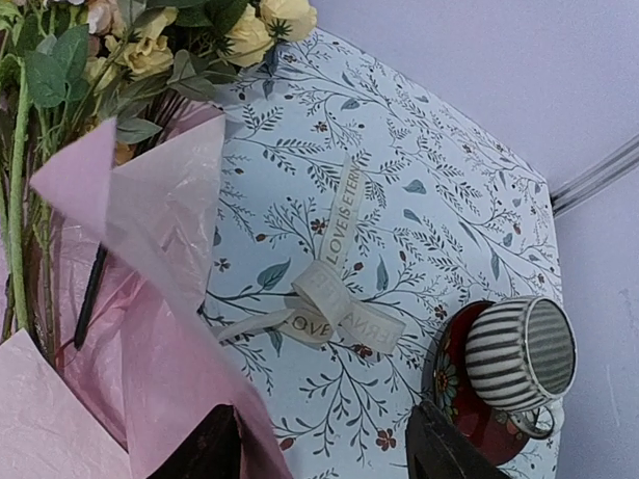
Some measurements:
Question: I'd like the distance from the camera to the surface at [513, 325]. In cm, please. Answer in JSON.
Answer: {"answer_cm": 23.7}

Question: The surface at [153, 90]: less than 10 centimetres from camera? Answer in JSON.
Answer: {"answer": false}

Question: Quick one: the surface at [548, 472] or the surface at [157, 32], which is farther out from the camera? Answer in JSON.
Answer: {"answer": "surface at [548, 472]"}

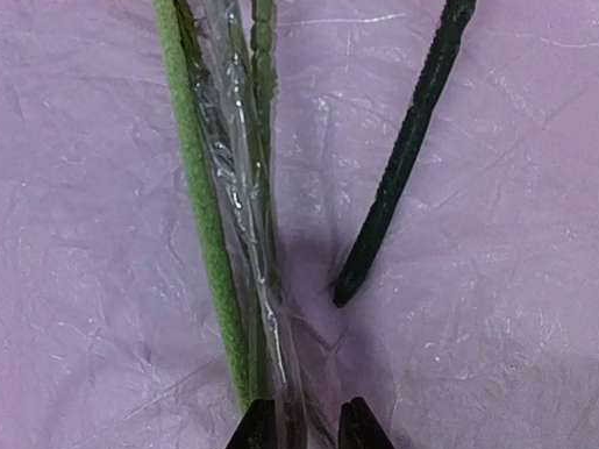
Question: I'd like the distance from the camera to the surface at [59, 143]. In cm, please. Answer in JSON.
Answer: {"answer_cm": 10.9}

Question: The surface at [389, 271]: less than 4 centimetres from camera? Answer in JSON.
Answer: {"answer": false}

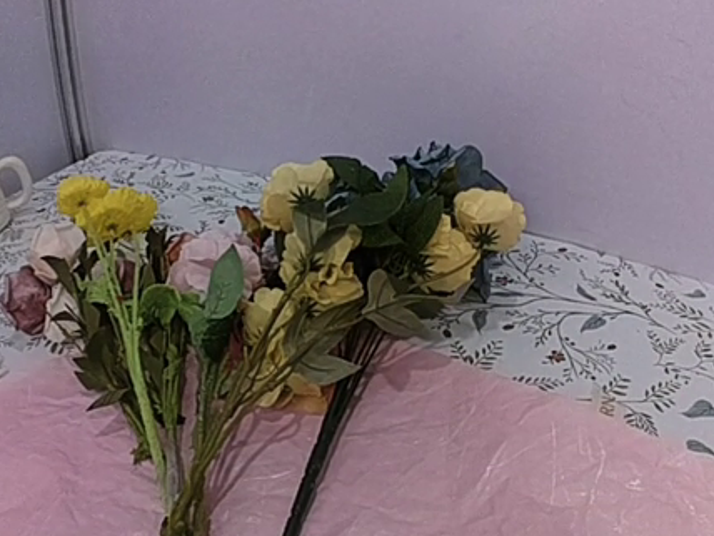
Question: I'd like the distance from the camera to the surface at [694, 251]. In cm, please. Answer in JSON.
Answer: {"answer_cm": 48.3}

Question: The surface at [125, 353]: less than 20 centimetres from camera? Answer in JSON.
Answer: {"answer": false}

